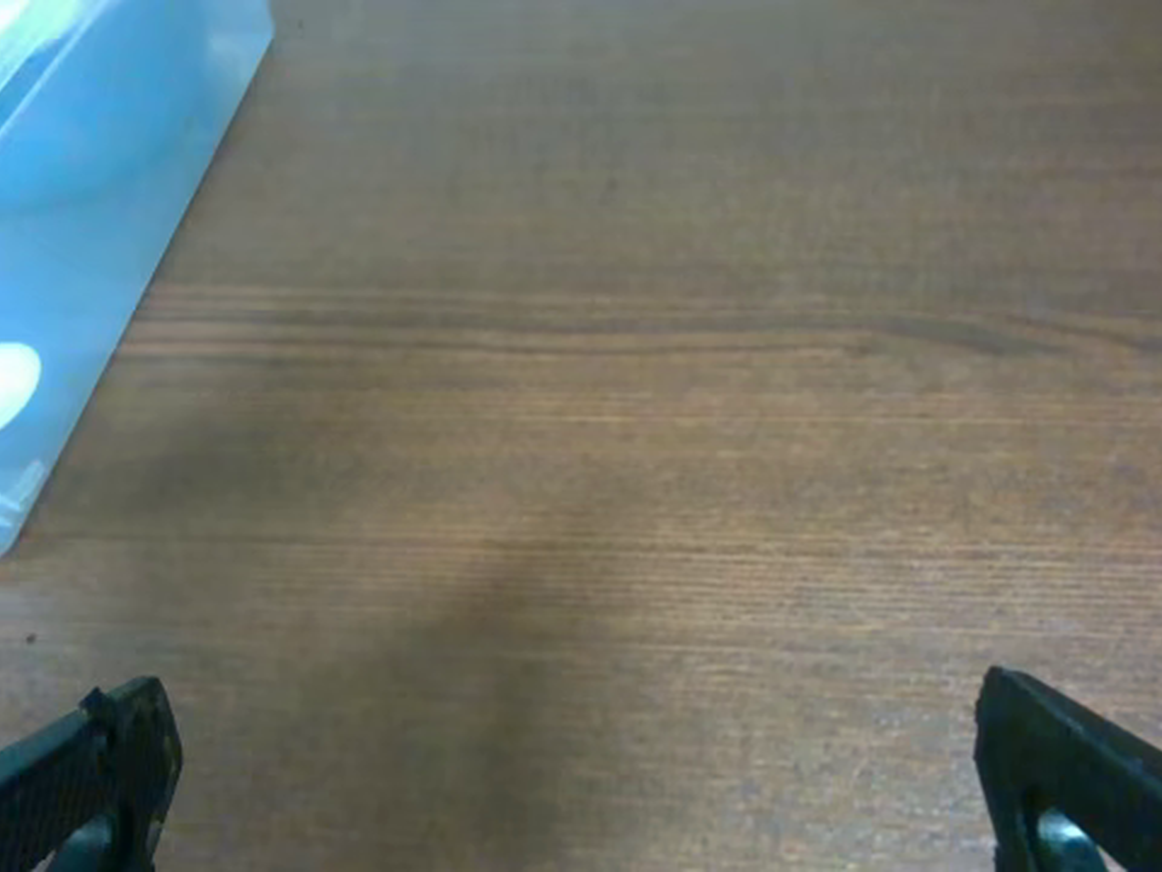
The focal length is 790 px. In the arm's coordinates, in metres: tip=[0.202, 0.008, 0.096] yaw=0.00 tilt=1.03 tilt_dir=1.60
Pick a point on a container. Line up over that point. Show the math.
Container: at (25, 197)
Spot straight below the gripper: (578, 843)
Offset right in the image ≈ -0.156 m
Offset up in the image ≈ 0.157 m
Image right, in the arm's axes = (cos(yaw), sin(yaw)) = (cos(0.00), sin(0.00)) = (1.000, 0.000)
Image up, in the arm's axes = (-sin(yaw), cos(yaw)) = (0.000, 1.000)
Move = offset right * image right + offset up * image up = -0.156 * (1.000, 0.000) + 0.157 * (0.000, 1.000) = (-0.156, 0.157) m
New position = tip + move = (0.202, 0.008) + (-0.156, 0.157) = (0.046, 0.165) m
Length of the move = sqrt((-0.156)^2 + 0.157^2) = 0.221 m
Lined up to begin with (within 0.02 m)? 0.221 >= 0.02, so no
